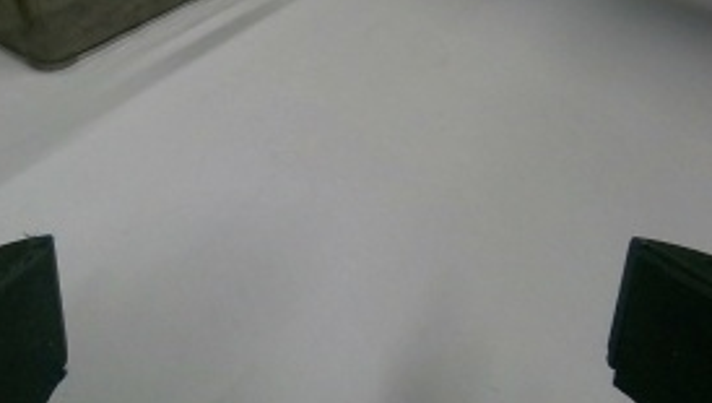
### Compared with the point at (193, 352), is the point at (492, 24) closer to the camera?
No

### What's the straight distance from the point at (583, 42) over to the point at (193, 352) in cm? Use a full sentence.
The Euclidean distance from the point at (583, 42) to the point at (193, 352) measures 26.9 centimeters.

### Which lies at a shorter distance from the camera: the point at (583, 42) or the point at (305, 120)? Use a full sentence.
Of the point at (583, 42) and the point at (305, 120), the shallower in depth is the point at (305, 120).

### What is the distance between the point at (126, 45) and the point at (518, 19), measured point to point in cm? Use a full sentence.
In the real scene, the point at (126, 45) and the point at (518, 19) are separated by 20.8 centimeters, point to point.

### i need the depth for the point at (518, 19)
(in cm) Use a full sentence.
The distance between the camera and the point at (518, 19) comes out to 32.1 centimeters.

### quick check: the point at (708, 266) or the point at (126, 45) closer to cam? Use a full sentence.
Comparing the point at (708, 266) with the point at (126, 45), the nearer to the camera is the point at (708, 266).

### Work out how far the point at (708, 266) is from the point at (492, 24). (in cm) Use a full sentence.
Between the point at (708, 266) and the point at (492, 24), the distance is 25.6 centimeters.

